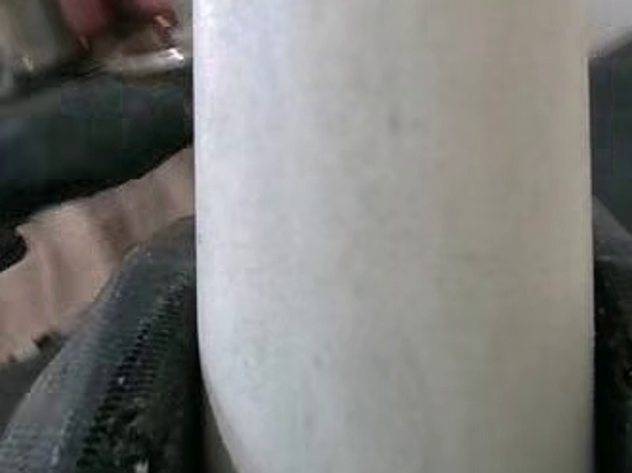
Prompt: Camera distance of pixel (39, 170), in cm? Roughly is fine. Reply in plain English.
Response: Seen from the camera, pixel (39, 170) lies at a depth of 18 cm.

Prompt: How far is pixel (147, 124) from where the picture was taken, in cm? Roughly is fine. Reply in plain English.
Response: From the lens, pixel (147, 124) is about 17 cm away.

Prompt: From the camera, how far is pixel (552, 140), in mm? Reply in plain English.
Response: The estimated depth of pixel (552, 140) from the camera is 62 mm.

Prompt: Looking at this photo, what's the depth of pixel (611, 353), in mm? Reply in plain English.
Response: From the viewpoint of this photo, pixel (611, 353) is 68 mm away.

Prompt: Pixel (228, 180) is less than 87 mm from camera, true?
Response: yes

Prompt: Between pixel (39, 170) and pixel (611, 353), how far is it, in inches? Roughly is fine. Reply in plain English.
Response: The distance separating pixel (611, 353) and pixel (39, 170) is roughly 6 in.

